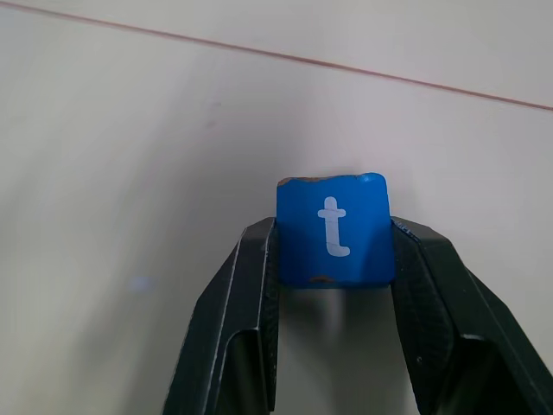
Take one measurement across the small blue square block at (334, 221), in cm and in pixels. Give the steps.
True size ≈ 3.1 cm
Edges: (332, 177), (337, 286)
Size in pixels = sqrt((337 - 332)^2 + (286 - 177)^2) = 109 px
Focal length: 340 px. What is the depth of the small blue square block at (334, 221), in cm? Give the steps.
Depth = focal length * true size / size in pixels = 340 * 3.1 / 109 = 9.7 cm
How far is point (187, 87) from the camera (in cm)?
13.9
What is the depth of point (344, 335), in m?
0.093
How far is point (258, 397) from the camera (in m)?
0.068
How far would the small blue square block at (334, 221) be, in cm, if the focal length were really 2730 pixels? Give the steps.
Depth = focal length * true size / size in pixels = 2730 * 3.1 / 109 = 77.6 cm
